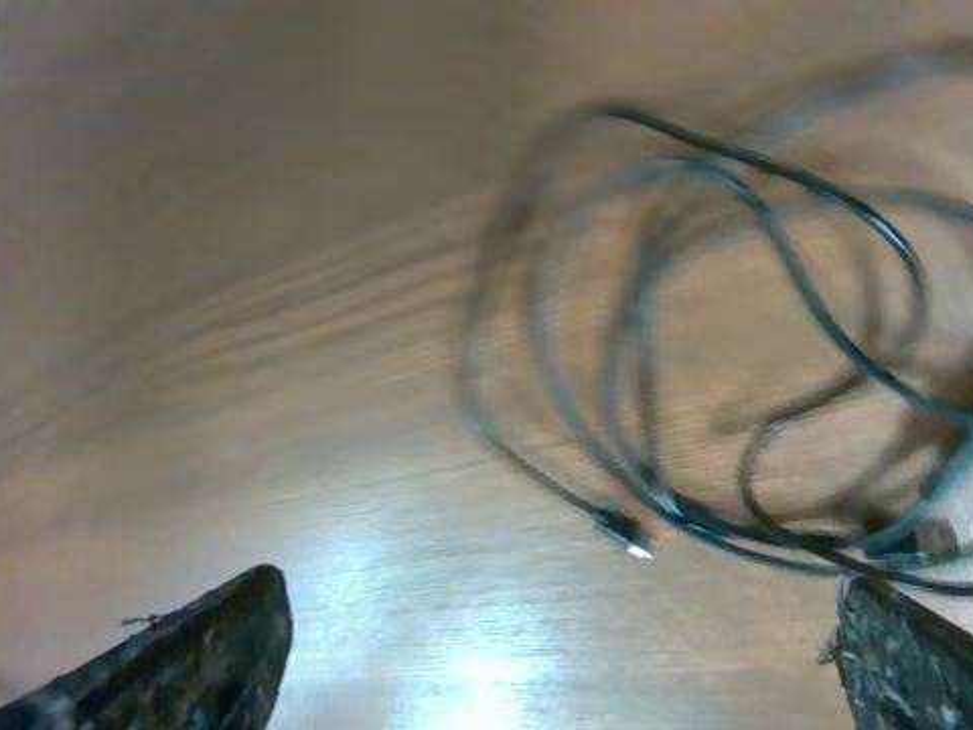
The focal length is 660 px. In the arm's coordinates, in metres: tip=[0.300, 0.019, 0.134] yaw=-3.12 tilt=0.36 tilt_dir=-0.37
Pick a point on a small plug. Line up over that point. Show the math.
Small plug: pixel (619, 526)
Going straight down, the gripper lands at: (712, 348)
Gap right in the picture ~ -0.032 m
Gap up in the picture ~ -0.076 m
Picture right, in the arm's axes = (cos(yaw), sin(yaw)) = (cos(-3.12), sin(-3.12)) = (-1.000, -0.022)
Picture up, in the arm's axes = (-sin(yaw), cos(yaw)) = (0.022, -1.000)
Move = gap right * picture right + gap up * picture up = -0.032 * (-1.000, -0.022) + (-0.076) * (0.022, -1.000) = (0.030, 0.077) m
Target = tip + move = (0.300, 0.019) + (0.030, 0.077) = (0.330, 0.096) m
Length of the move = sqrt(0.030**2 + 0.077**2) = 0.083 m
Lined up before moving (within 0.02 m)? 0.083 >= 0.02, so no
